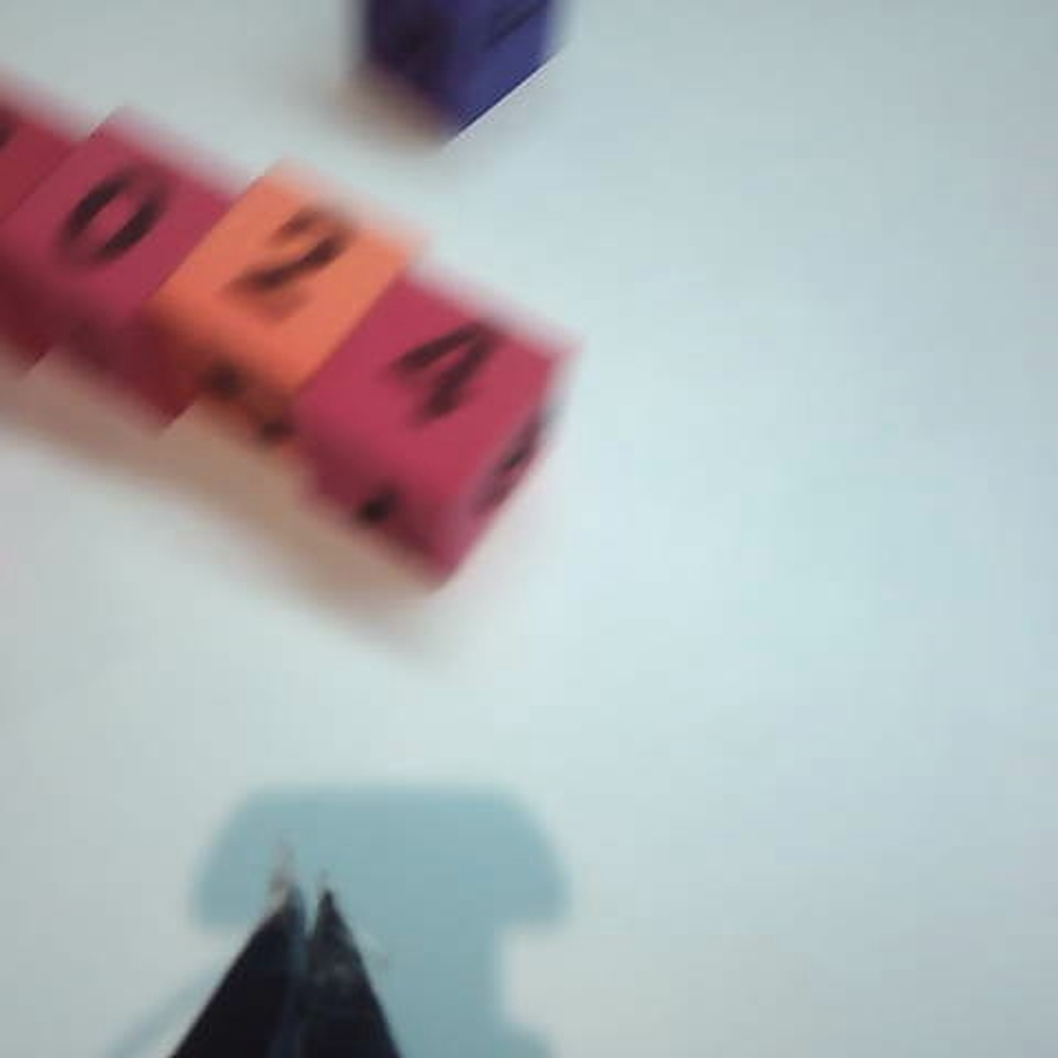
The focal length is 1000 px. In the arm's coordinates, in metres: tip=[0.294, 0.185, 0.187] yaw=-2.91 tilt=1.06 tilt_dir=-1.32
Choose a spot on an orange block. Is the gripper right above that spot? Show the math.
Orange block: pixel (278, 285)
Going straight down, the gripper lands at: (390, 1019)
Offset right in the image ≈ -0.031 m
Offset up in the image ≈ 0.166 m
Image right, in the arm's axes = (cos(yaw), sin(yaw)) = (cos(-2.91), sin(-2.91)) = (-0.973, -0.230)
Image up, in the arm's axes = (-sin(yaw), cos(yaw)) = (0.230, -0.973)
Move = offset right × image right + offset up × image up = -0.031 × (-0.973, -0.230) + 0.166 × (0.230, -0.973) = (0.068, -0.154) m
Target = tip + move = (0.294, 0.185) + (0.068, -0.154) = (0.362, 0.031) m
Distance to move = √(0.068² + (-0.154)²) = 0.168 m
Lined up (within 0.02 m)? 0.168 ≥ 0.02, so no
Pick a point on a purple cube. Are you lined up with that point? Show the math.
Purple cube: pixel (463, 54)
Going straight down, the gripper lands at: (390, 1019)
Offset right in the image ≈ 0.018 m
Offset up in the image ≈ 0.270 m
Image right, in the arm's axes = (cos(yaw), sin(yaw)) = (cos(-2.91), sin(-2.91)) = (-0.973, -0.230)
Image up, in the arm's axes = (-sin(yaw), cos(yaw)) = (0.230, -0.973)
Move = offset right × image right + offset up × image up = 0.018 × (-0.973, -0.230) + 0.270 × (0.230, -0.973) = (0.045, -0.267) m
Target = tip + move = (0.294, 0.185) + (0.045, -0.267) = (0.339, -0.082) m
Distance to move = √(0.045² + (-0.267)²) = 0.271 m
Lined up (within 0.02 m)? 0.271 ≥ 0.02, so no
